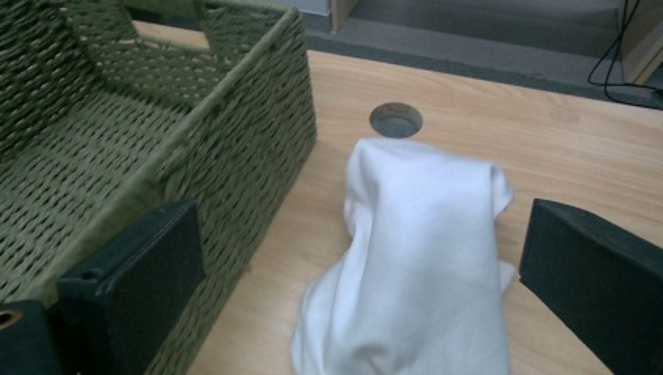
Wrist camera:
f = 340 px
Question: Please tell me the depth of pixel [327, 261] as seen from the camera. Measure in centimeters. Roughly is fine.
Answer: It's 24 centimeters away.

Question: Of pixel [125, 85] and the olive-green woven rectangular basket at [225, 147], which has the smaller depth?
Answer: Looks like the olive-green woven rectangular basket at [225, 147].

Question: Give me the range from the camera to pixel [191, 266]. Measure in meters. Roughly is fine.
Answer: That's 0.09 meters.

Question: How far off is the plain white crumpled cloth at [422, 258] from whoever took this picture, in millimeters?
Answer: Approximately 165 millimeters.

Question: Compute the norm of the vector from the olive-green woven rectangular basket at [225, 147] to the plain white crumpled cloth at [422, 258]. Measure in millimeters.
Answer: The distance is about 118 millimeters.

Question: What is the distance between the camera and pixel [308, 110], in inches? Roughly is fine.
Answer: It's roughly 11 inches from the lens.

